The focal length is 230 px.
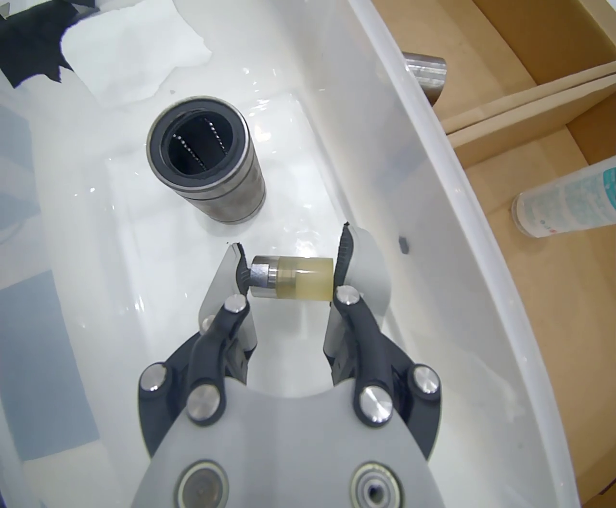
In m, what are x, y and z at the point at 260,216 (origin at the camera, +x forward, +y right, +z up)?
(0.177, -0.029, 0.022)

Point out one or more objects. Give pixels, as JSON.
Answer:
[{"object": "capped cylinder", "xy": [292, 279]}, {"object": "clear bin", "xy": [402, 145]}]

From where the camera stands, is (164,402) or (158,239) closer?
(164,402)

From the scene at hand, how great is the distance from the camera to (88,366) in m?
0.16

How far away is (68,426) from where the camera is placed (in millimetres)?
157

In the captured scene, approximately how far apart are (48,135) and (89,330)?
0.571 ft

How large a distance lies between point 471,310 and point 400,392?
0.05 m

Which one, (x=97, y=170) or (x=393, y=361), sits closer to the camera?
(x=393, y=361)

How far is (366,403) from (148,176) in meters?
0.21

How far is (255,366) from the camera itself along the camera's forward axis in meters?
0.16

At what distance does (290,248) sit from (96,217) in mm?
154

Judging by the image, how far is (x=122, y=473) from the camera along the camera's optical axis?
0.15m

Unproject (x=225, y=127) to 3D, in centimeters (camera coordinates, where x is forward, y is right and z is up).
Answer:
(12.0, -3.8, 6.2)

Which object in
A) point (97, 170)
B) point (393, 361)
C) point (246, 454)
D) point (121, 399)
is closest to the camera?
point (246, 454)

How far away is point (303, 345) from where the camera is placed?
164mm

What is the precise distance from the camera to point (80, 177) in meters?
0.18

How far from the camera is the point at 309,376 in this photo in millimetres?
161

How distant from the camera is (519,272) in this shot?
166mm
